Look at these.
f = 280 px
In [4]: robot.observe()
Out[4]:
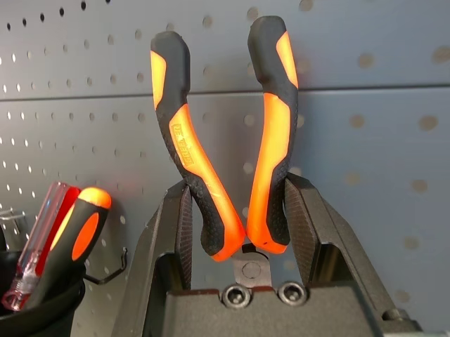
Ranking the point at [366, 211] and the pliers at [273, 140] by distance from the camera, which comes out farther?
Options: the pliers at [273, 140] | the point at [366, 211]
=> the point at [366, 211]
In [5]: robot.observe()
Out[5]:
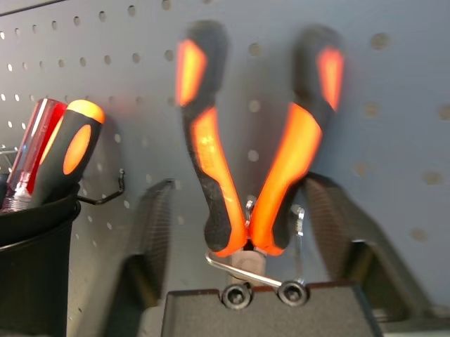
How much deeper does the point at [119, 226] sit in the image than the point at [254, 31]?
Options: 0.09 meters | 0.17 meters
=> 0.09 meters
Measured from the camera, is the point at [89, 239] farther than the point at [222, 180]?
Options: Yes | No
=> Yes
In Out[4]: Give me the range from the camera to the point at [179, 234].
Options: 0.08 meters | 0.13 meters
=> 0.08 meters
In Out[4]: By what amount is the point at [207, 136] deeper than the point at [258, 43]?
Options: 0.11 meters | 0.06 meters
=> 0.06 meters
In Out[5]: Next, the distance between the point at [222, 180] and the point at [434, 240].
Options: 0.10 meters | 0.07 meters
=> 0.10 meters
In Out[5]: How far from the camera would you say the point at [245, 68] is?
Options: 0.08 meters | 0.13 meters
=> 0.13 meters
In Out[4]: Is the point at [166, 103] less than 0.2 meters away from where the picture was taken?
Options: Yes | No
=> Yes
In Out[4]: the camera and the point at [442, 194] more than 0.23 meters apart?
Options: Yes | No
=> No
